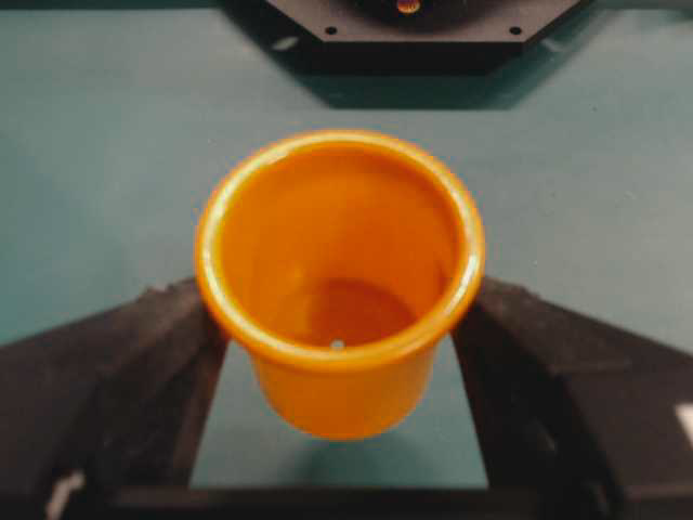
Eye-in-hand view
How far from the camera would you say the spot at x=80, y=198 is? 9.7 inches.
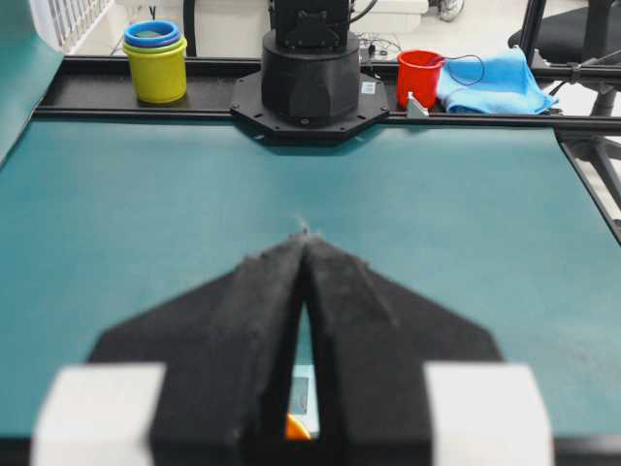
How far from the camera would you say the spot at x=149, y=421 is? 3.5 inches.
